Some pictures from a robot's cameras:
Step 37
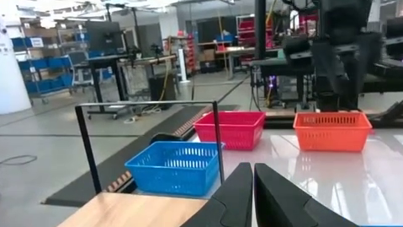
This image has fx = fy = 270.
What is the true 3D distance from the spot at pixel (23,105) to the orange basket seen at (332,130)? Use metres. 4.239 m
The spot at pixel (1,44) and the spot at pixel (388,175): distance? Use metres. 4.359 m
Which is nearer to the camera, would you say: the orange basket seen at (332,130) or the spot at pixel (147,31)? the orange basket seen at (332,130)
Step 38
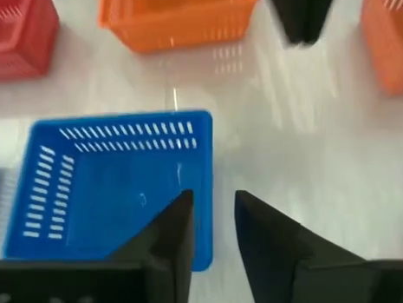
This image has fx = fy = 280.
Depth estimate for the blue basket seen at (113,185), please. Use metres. 0.255 m
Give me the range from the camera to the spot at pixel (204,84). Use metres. 0.280 m
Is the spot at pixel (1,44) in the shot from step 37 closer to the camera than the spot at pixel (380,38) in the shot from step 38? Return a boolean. false
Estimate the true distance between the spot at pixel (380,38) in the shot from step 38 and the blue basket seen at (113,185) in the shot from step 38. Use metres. 0.272 m
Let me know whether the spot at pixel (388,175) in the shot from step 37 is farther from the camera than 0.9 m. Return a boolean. false
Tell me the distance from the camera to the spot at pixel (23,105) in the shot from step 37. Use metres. 3.827 m
